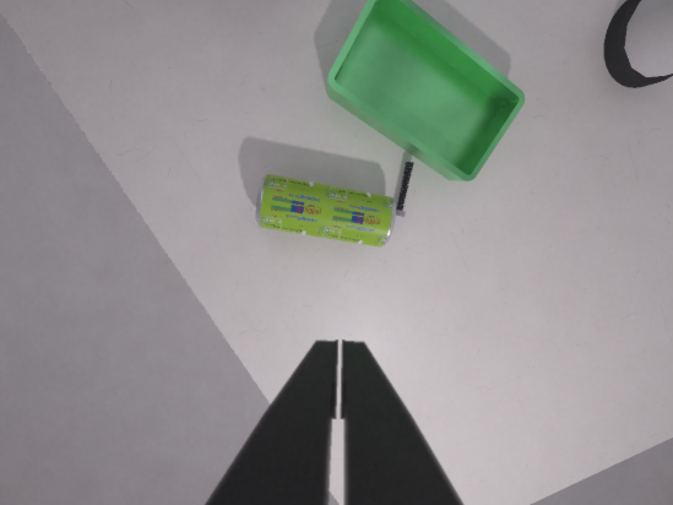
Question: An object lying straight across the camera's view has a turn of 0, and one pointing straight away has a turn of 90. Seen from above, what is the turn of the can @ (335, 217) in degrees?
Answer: 10 degrees

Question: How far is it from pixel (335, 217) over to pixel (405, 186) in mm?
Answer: 93 millimeters

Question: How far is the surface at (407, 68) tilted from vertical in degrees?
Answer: 90 degrees

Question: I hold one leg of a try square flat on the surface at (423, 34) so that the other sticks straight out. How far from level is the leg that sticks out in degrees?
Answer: 1 degree

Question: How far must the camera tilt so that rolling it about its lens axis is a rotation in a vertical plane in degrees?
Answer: 77 degrees

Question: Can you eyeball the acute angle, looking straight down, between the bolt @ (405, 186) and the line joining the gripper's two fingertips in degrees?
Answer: 81 degrees

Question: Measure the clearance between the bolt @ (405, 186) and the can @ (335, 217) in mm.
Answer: 6 millimeters

